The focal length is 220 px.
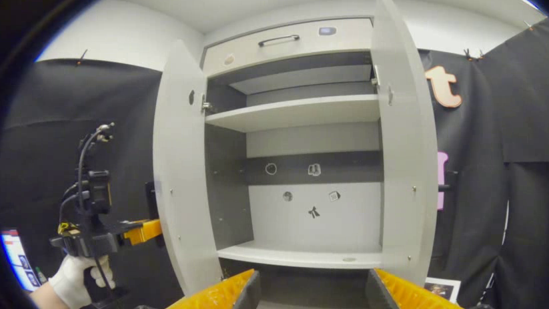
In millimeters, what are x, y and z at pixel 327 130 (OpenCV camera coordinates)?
(107, -59, 433)

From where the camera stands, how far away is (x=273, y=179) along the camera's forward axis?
46.5 cm

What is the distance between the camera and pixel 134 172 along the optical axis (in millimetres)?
436

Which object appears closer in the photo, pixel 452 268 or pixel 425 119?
pixel 425 119

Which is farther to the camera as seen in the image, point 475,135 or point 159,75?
point 159,75

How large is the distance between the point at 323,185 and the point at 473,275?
0.497 m

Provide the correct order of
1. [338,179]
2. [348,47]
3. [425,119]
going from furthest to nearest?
[338,179], [348,47], [425,119]

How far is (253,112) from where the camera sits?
0.355 metres

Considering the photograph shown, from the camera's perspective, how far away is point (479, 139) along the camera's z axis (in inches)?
12.56

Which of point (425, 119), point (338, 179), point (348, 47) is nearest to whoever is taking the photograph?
point (425, 119)

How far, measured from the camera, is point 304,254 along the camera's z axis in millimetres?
335

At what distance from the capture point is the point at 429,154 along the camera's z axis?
10.6 centimetres

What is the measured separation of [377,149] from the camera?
390mm

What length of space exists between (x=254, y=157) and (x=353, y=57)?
312mm

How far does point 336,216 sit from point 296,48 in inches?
14.97

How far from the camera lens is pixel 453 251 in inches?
12.39

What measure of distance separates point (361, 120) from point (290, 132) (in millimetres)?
153

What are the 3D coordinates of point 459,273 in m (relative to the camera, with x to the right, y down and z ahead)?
(0.451, 0.316, 0.295)

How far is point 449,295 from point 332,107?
0.397 meters

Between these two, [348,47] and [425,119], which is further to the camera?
[348,47]

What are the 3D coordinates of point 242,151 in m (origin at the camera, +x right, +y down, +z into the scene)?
(-0.072, -0.010, 0.479)

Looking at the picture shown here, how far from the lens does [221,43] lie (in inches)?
15.99

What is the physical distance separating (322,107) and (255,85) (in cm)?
19.4
